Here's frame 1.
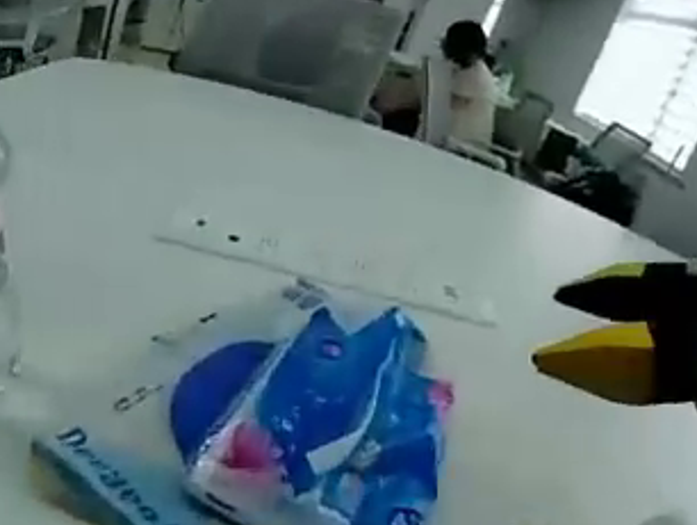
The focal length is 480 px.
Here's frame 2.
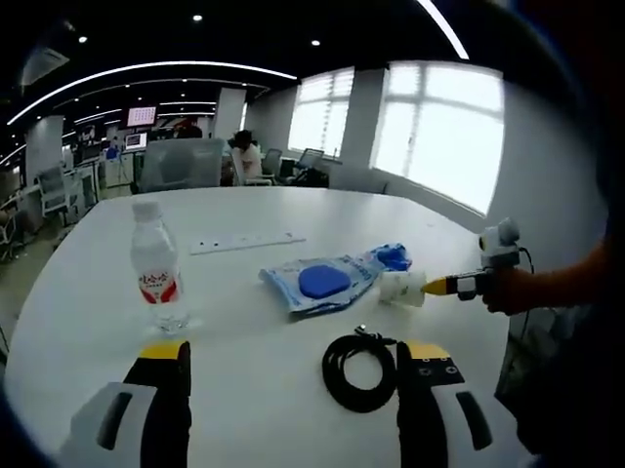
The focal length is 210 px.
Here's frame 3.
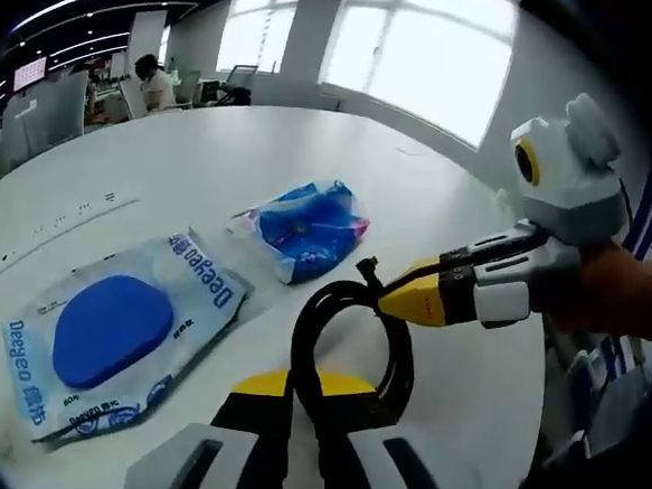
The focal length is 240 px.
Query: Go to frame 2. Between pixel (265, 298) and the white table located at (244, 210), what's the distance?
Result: 41.3 centimeters
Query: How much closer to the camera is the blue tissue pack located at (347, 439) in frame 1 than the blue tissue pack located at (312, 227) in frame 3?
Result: 3.7 centimeters
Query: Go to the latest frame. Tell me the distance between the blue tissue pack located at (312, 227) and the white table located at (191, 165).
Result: 24.4 centimeters
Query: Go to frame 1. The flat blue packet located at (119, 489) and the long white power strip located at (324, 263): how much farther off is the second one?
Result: 21.0 centimeters
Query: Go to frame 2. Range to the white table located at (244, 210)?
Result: 65.8 centimeters
